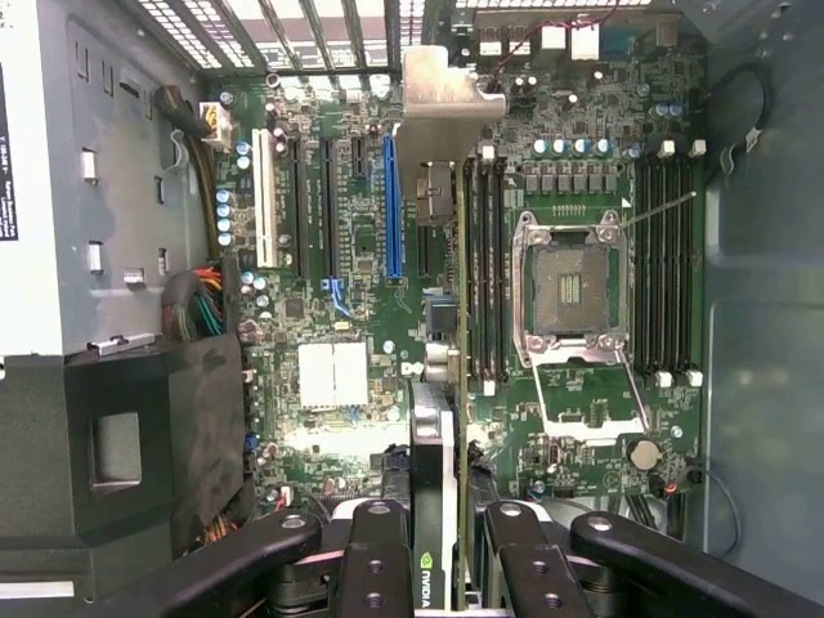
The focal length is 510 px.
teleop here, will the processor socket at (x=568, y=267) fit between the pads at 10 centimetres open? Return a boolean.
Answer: True
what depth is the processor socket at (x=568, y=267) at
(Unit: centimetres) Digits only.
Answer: 33
